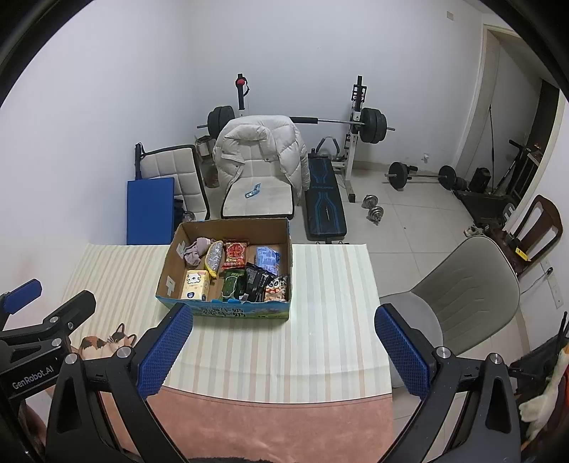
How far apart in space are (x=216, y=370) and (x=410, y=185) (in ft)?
7.664

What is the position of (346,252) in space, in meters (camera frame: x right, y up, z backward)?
(0.191, -0.035, -0.656)

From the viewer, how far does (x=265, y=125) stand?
46.65 inches

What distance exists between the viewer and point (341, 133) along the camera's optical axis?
72.23 inches

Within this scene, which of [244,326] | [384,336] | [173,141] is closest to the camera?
[384,336]

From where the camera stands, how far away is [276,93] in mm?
1588

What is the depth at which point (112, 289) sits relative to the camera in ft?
1.854

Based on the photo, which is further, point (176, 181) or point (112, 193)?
point (176, 181)

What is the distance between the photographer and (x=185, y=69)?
4.040 feet

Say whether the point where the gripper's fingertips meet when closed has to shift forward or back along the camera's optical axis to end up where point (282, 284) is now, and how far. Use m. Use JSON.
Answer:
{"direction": "forward", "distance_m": 0.403}

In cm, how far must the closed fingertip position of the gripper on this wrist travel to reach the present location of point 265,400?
41.3

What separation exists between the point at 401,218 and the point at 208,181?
1.800 m

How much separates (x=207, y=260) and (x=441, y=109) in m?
2.436

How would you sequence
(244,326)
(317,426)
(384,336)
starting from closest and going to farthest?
(384,336) → (317,426) → (244,326)

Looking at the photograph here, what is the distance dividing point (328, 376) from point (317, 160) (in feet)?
5.875

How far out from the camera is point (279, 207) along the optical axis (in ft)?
4.007

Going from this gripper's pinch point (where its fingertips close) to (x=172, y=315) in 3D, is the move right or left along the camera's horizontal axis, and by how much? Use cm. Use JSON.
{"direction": "left", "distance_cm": 5.3}

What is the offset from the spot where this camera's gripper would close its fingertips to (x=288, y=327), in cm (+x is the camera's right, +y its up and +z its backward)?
(1.0, -17.5, -38.4)

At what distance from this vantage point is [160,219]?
1.010m

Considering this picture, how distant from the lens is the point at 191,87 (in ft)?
4.650

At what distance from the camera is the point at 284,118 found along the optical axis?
3.870 ft

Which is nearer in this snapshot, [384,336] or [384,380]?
[384,336]

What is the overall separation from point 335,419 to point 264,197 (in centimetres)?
115.2

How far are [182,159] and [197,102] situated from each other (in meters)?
1.042

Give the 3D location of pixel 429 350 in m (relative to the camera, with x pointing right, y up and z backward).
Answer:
(0.057, -0.043, -0.065)

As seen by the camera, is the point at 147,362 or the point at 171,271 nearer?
the point at 147,362

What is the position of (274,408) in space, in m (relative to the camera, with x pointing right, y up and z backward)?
(-0.021, -0.366, -0.381)
